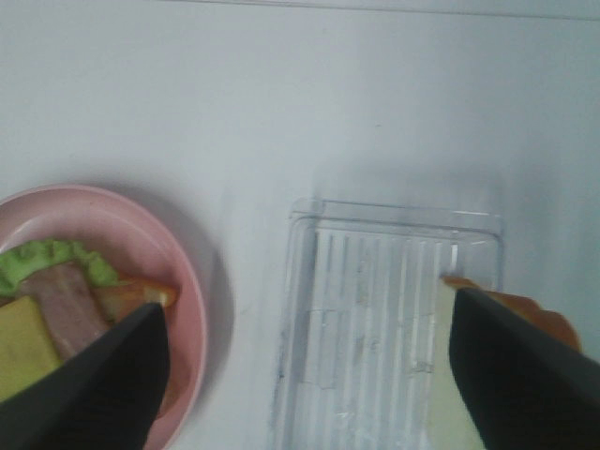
The spot at 310,400 sits 33.5 cm from the camera.
The distance from the camera to the spot at 116,93 is 35.9 cm.
The actual distance between the spot at 349,356 and the spot at 85,180 is close to 23.5 cm.
